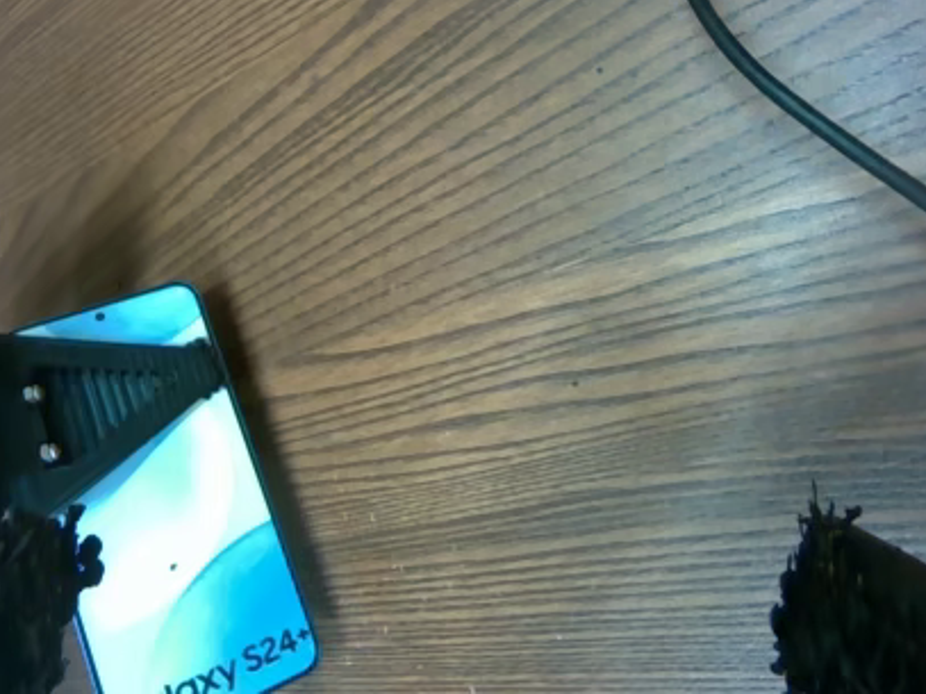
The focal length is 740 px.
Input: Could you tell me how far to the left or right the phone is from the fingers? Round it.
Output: Left 0.09 meters.
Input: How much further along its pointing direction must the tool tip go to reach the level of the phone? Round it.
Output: Around 0.12 meters.
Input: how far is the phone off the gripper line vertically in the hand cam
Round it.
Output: Down 0.16 meters.
